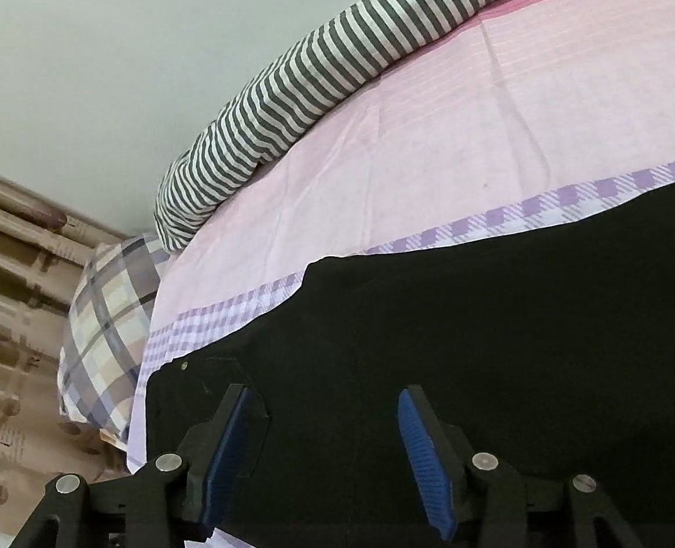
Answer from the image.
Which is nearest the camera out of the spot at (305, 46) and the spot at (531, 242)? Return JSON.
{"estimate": "spot at (531, 242)"}
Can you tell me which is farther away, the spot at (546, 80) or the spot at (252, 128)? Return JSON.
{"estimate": "spot at (252, 128)"}
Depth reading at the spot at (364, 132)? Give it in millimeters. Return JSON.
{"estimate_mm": 369}
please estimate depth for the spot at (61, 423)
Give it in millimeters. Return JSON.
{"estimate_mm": 792}
